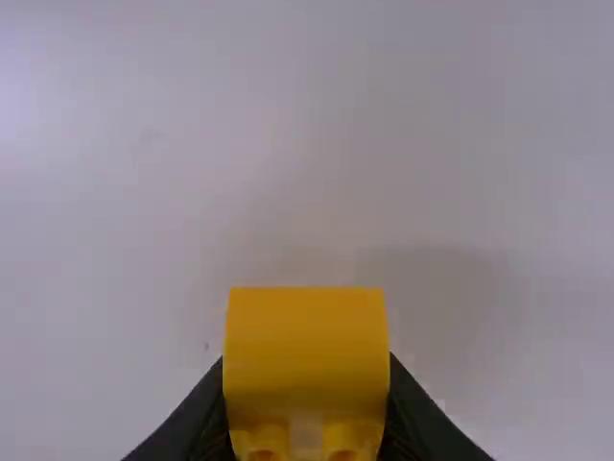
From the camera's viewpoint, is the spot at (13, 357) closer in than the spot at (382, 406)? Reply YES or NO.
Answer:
NO
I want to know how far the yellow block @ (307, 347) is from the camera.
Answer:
about 2.9 in
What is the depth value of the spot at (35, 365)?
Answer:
about 5.2 in
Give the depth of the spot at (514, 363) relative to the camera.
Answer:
about 4.5 in
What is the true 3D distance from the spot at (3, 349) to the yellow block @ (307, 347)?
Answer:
about 4.8 in
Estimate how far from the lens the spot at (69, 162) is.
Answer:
about 4.2 in
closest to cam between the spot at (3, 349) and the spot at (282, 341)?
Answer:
the spot at (282, 341)
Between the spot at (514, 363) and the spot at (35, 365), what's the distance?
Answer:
about 6.3 in
